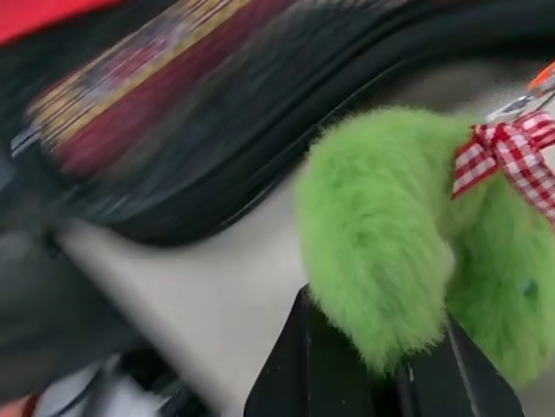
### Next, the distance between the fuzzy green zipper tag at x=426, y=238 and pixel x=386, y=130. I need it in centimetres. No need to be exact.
2

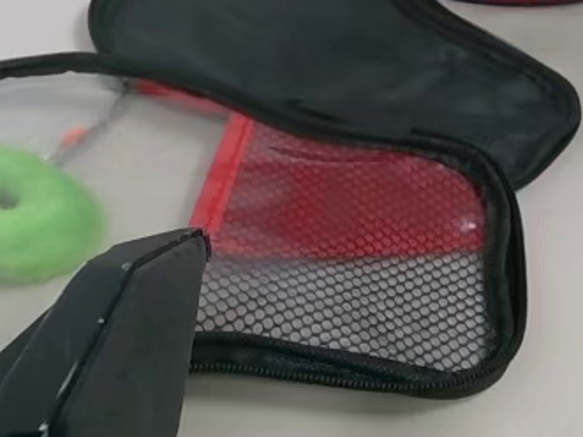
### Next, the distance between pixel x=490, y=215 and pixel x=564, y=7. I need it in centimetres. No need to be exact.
23

